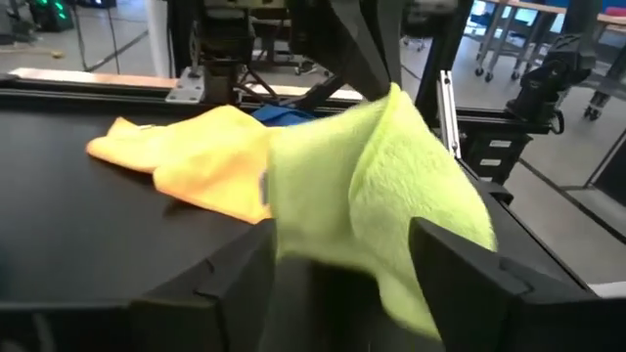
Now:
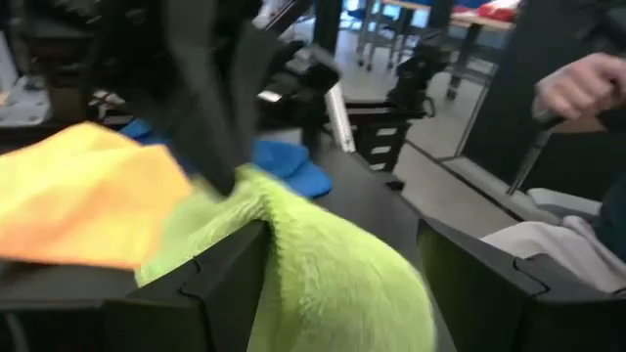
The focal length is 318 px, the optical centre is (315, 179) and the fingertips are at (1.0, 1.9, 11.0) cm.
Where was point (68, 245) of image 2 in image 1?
[212, 197]
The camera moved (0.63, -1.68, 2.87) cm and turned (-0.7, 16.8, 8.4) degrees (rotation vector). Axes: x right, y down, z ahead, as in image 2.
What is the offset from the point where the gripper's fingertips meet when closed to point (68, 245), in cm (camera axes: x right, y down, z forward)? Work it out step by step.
In image 1: (212, 197)
Lens distortion: small, but the point shifts too little to triangulate reliably
Depth by eye ≈ 25.0 cm
Right of the camera ≈ -19.7 cm
Down from the camera ≈ 5.3 cm
Offset = (right, down, depth) - fingertips = (-19.7, 5.3, 25.0) - (1.0, 1.9, 11.0) = (-20.7, 3.4, 14.0) cm
Would closing now pinch that exact spot? no
